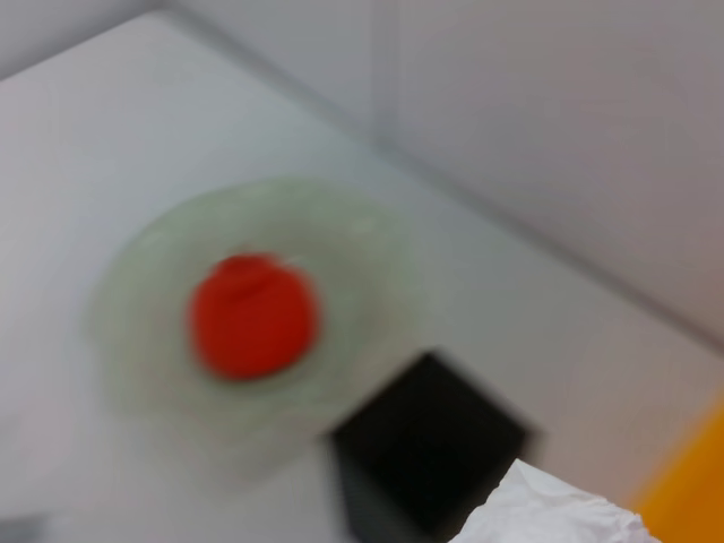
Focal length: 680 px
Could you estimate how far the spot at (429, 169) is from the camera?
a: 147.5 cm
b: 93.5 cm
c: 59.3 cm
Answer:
c
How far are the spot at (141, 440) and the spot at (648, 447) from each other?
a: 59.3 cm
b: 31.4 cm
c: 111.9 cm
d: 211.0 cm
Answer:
b
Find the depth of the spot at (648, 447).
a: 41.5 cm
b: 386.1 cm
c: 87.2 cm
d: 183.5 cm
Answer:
a
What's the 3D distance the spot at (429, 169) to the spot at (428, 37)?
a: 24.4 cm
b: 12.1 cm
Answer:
b
